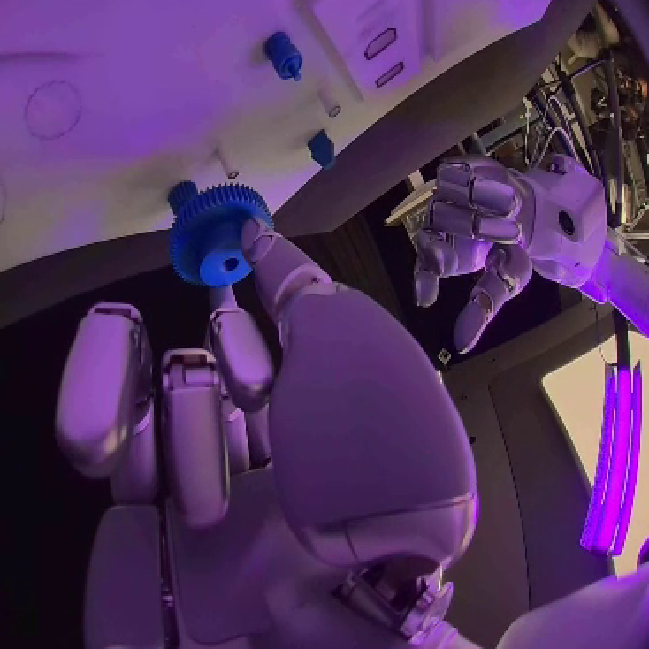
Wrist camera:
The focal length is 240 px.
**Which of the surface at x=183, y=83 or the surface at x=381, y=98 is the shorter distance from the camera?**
The surface at x=183, y=83.

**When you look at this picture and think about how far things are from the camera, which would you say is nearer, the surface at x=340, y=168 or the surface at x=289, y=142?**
The surface at x=289, y=142.

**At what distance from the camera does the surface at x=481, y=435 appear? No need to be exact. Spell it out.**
One hundred eighty-three centimetres.

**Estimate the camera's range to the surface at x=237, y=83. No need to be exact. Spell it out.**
Nine centimetres.

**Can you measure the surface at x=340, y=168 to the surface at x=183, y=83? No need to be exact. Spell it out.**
Twenty-five centimetres.

